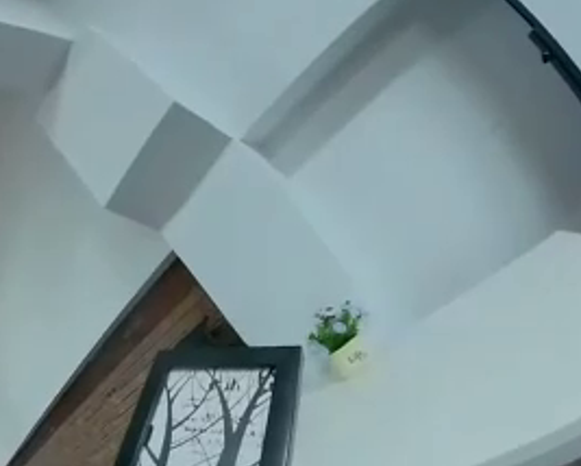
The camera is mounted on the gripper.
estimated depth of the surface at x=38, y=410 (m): 1.697
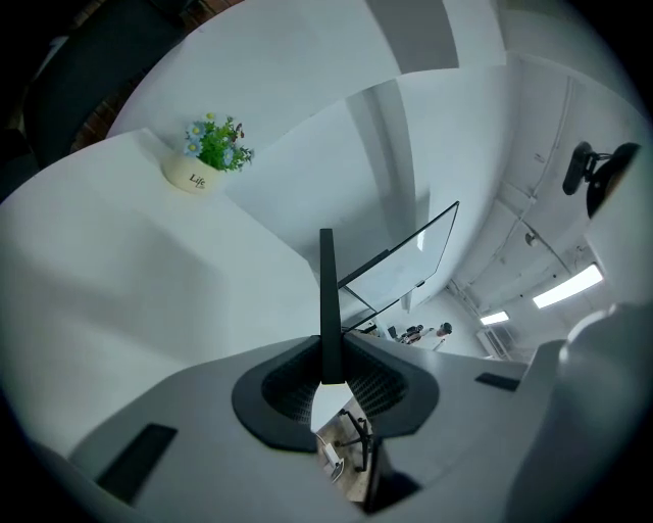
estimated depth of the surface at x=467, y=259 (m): 2.648
